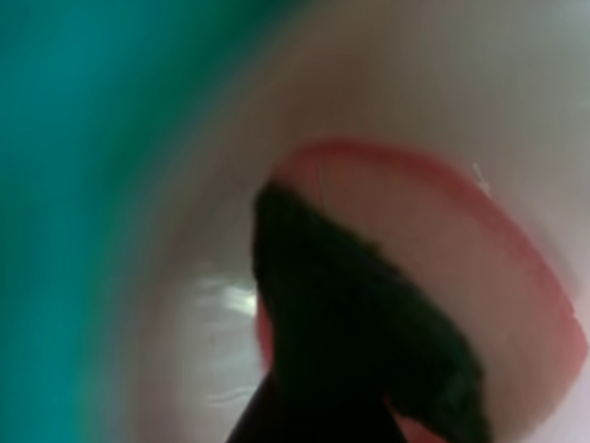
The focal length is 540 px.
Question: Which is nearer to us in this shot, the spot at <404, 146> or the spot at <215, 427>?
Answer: spot at <404, 146>

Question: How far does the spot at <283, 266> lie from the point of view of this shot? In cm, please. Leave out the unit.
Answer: 9.7

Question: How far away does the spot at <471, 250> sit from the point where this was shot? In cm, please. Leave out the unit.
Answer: 9.5

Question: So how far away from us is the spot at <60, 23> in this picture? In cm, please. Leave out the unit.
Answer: 9.6

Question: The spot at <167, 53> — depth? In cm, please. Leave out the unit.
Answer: 9.6

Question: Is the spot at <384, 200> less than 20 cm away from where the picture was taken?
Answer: yes

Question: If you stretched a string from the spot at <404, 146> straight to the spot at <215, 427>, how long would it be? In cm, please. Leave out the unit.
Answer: 7.4

